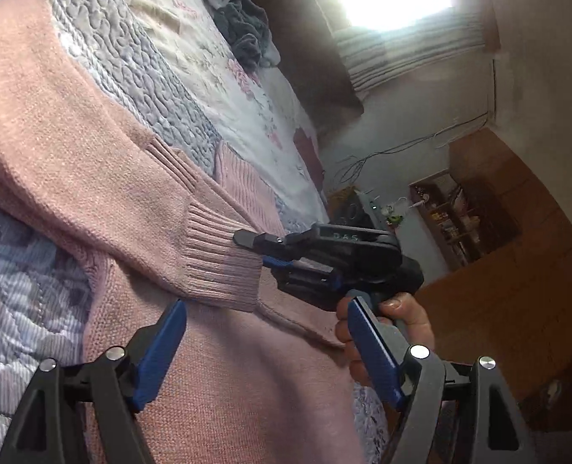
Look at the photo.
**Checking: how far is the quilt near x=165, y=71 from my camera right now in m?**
0.288 m

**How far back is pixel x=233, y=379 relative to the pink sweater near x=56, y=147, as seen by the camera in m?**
0.084 m

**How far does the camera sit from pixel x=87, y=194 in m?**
0.110 m

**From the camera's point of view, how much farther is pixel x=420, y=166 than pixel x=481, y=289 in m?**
1.012 m

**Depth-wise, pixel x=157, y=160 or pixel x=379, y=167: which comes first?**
Pixel x=157, y=160

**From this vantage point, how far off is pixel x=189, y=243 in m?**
0.192 m

